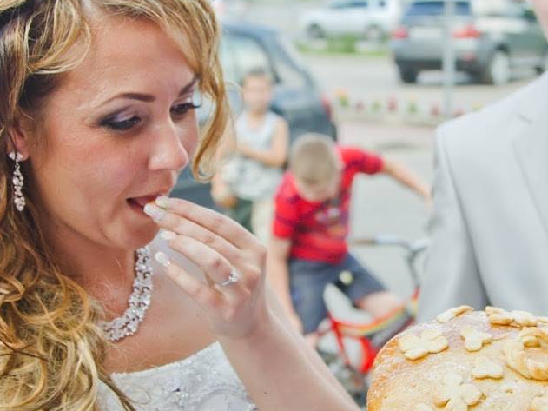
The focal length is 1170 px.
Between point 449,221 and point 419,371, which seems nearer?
point 419,371

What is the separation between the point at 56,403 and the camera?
2088 millimetres

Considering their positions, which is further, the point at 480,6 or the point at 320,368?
the point at 480,6

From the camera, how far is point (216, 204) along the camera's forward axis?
25.8ft

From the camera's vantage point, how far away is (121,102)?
2072 millimetres

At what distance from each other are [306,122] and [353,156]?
13.4ft

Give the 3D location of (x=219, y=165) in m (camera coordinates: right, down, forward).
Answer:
(-0.13, -0.09, 2.77)

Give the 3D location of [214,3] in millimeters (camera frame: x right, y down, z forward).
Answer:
(-119, -404, 2375)

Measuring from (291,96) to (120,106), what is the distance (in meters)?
8.65

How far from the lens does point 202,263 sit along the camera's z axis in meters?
1.91

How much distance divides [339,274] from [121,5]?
14.0ft

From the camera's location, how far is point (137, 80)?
209 centimetres

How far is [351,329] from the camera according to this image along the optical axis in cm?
552

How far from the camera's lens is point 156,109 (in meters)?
2.10

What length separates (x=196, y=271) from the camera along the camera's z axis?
7.35 ft

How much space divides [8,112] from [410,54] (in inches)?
907

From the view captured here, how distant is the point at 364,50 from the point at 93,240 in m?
34.1

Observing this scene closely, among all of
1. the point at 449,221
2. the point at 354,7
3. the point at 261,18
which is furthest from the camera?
the point at 261,18

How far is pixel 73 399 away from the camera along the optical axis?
2097 millimetres

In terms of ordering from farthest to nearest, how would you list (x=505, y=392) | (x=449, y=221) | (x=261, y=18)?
(x=261, y=18)
(x=449, y=221)
(x=505, y=392)

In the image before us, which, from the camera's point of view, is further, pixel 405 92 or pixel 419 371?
pixel 405 92

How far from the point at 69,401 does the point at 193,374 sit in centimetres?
29

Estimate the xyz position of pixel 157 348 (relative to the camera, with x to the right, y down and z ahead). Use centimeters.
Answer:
(-23, 28, 233)
